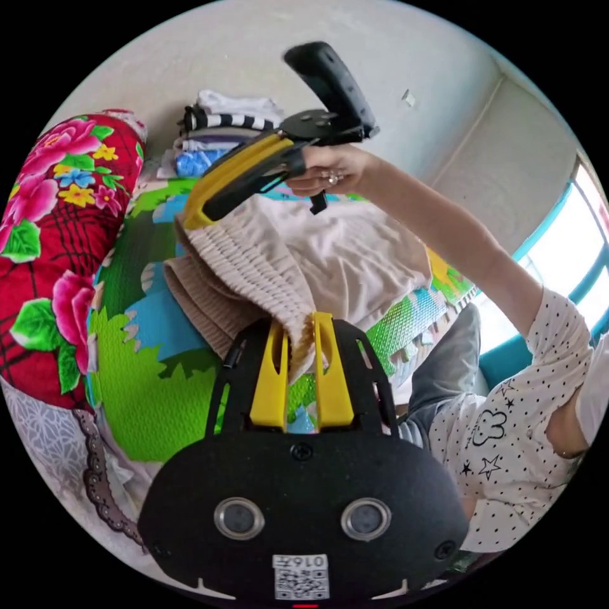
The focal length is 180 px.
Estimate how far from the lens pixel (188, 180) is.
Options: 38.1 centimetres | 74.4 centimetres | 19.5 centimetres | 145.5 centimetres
38.1 centimetres

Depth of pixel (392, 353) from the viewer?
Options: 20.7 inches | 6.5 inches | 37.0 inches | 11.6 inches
11.6 inches

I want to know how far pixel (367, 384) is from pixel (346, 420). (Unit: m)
0.020 metres

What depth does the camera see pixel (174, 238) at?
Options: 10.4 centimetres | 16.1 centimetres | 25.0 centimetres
25.0 centimetres

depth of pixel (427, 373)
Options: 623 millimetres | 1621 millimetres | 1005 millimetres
623 millimetres

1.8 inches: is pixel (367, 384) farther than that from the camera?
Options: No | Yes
Yes

